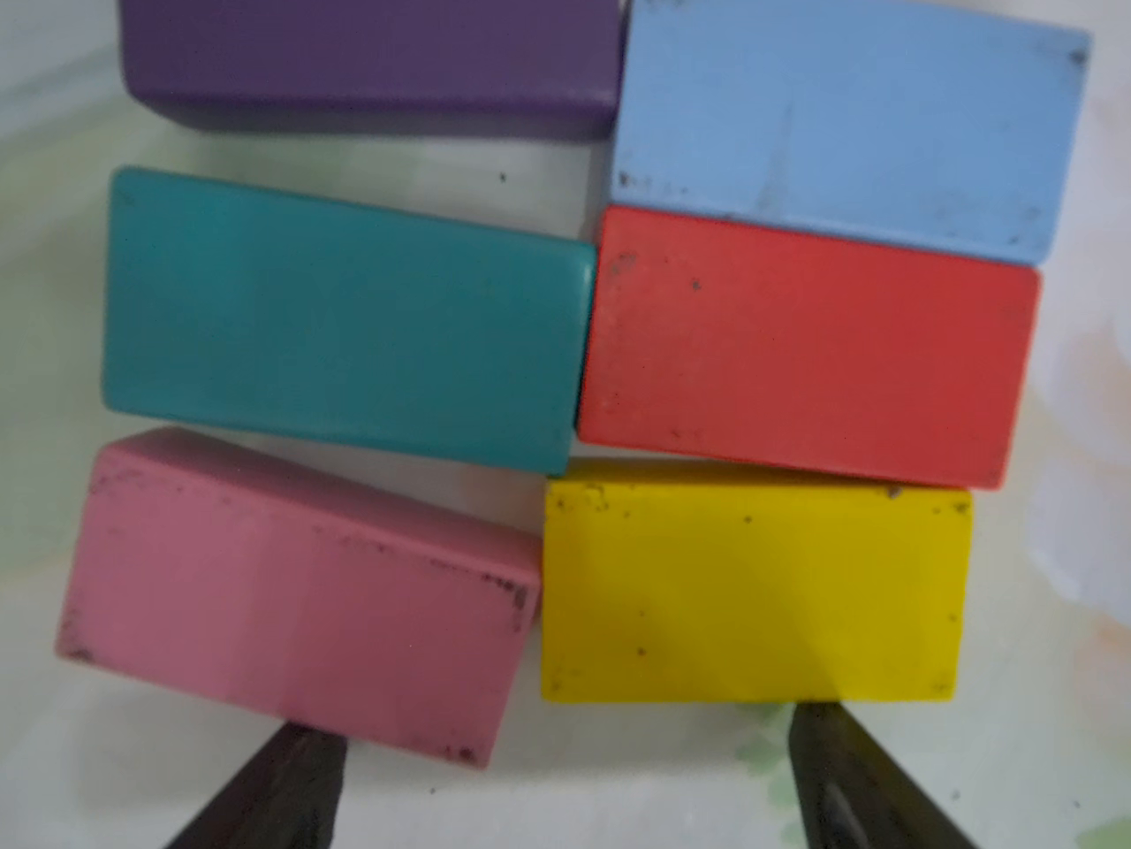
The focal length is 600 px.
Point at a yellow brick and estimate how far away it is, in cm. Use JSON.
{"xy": [726, 584], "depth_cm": 8.3}
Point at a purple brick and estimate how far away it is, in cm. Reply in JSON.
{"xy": [331, 1], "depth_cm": 7.1}
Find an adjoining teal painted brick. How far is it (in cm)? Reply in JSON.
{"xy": [296, 314], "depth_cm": 7.4}
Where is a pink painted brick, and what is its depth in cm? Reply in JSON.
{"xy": [307, 598], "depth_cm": 7.9}
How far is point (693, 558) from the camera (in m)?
0.082
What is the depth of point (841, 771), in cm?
8.0
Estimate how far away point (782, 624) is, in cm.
8.4
